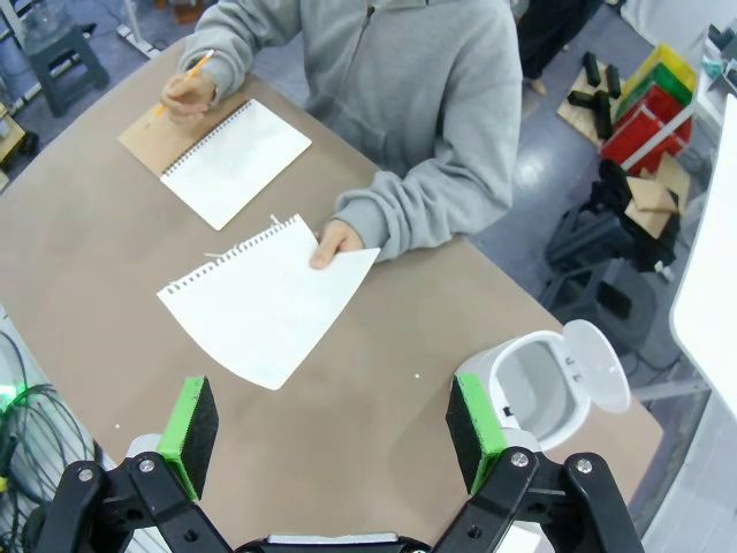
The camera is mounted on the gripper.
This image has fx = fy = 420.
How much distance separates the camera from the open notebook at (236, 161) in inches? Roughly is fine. The open notebook at (236, 161) appears at a camera distance of 24 in.
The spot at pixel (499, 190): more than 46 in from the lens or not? No.
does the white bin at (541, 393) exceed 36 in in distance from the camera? No.
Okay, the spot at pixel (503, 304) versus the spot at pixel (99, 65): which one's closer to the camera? Between the spot at pixel (503, 304) and the spot at pixel (99, 65), the lens is nearest to the spot at pixel (503, 304).
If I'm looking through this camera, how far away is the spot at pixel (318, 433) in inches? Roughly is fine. The camera is separated from the spot at pixel (318, 433) by 21 in.
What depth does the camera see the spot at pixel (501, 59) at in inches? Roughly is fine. The range from the camera to the spot at pixel (501, 59) is 20 in.
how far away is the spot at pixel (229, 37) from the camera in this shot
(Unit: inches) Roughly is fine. The camera's distance to the spot at pixel (229, 37) comes out to 22 in.
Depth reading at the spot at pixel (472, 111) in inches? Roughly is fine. The depth of the spot at pixel (472, 111) is 21 in.
